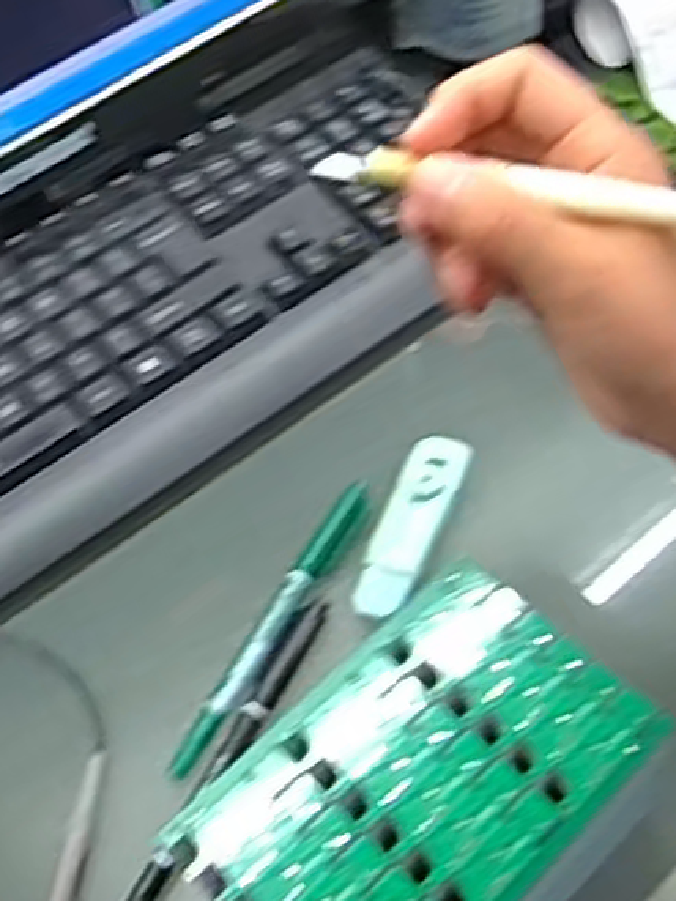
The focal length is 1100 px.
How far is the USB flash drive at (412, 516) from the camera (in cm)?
44.2
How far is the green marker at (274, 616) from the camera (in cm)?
42.9
